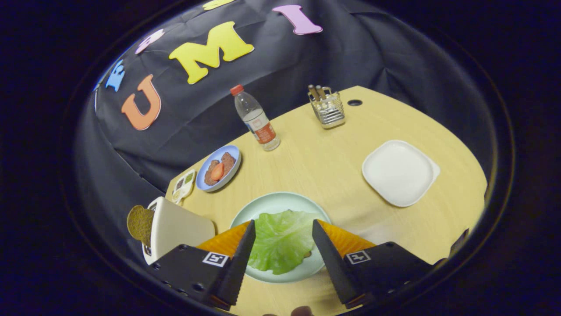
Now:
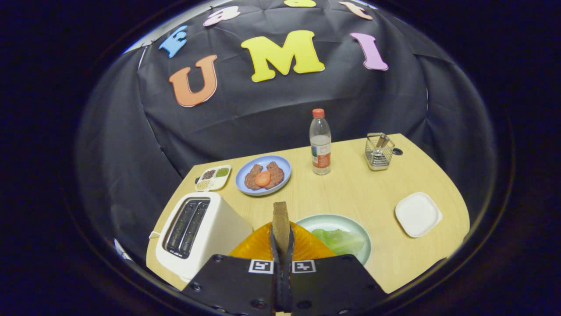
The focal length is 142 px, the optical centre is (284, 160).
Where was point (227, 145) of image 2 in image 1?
[190, 151]
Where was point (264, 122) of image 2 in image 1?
[213, 117]
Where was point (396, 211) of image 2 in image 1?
[364, 171]
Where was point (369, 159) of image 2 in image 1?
[320, 118]
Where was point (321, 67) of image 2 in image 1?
[251, 48]
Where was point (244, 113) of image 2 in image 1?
[192, 115]
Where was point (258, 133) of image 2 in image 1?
[211, 129]
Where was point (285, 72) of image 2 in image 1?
[216, 65]
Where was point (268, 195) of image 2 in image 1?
[224, 187]
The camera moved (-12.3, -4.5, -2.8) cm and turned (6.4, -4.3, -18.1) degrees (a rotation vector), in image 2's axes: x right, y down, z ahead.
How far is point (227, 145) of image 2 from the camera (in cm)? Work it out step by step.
Match in image 1: (190, 151)
Lens distortion: too large to triangulate
Depth ≈ 72.6 cm
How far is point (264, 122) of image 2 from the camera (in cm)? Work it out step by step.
Match in image 1: (213, 117)
Lens distortion: too large to triangulate
Depth ≈ 67.2 cm
